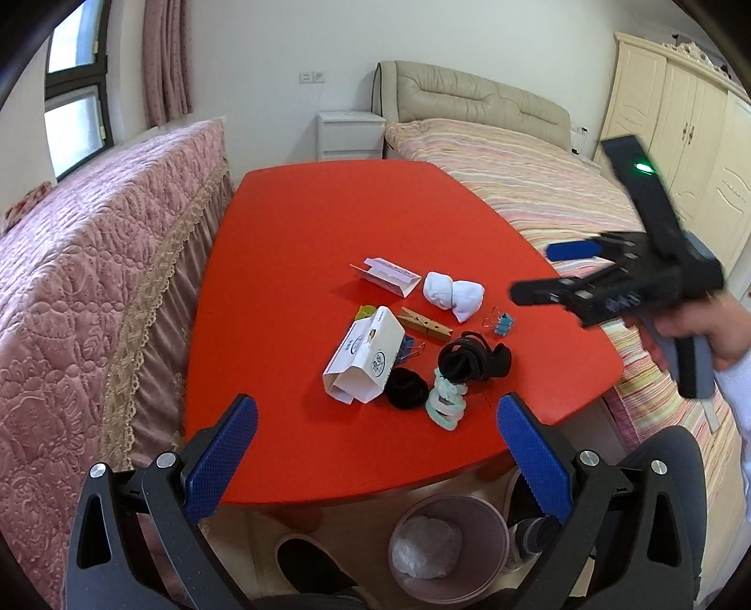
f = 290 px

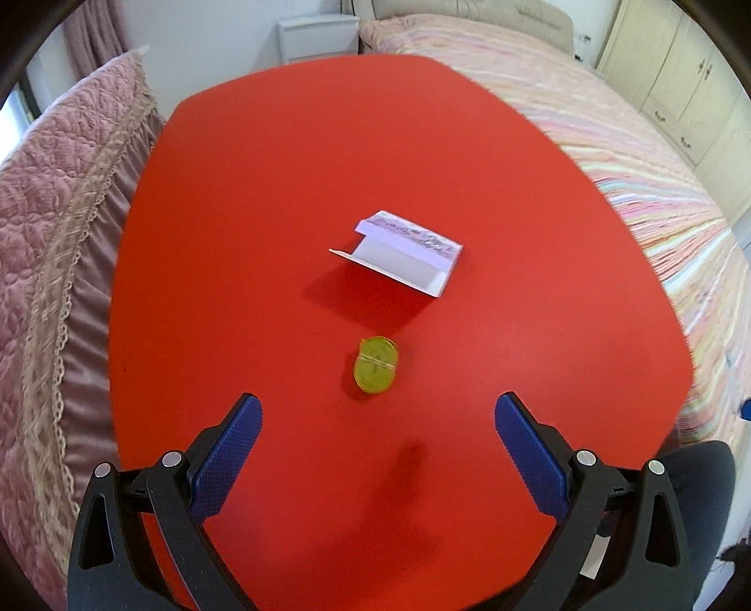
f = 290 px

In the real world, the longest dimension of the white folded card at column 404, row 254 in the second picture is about 6.5 cm.
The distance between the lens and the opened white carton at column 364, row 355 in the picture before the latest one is 20.7 cm.
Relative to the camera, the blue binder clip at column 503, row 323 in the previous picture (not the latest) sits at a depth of 29.8 cm.
